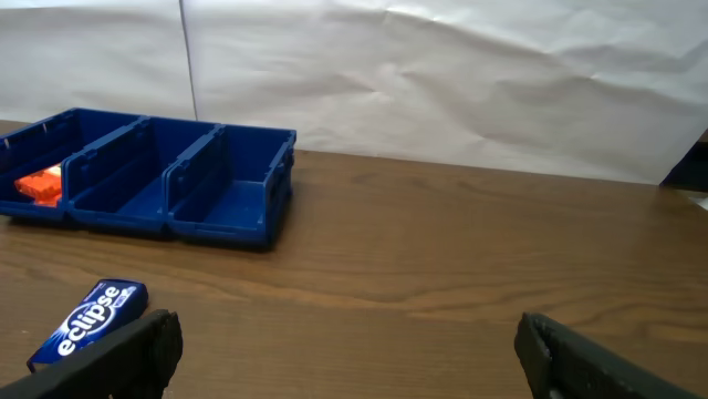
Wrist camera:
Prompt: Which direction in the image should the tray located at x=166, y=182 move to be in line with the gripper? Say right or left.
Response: Right.

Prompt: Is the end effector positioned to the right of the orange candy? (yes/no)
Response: Yes.

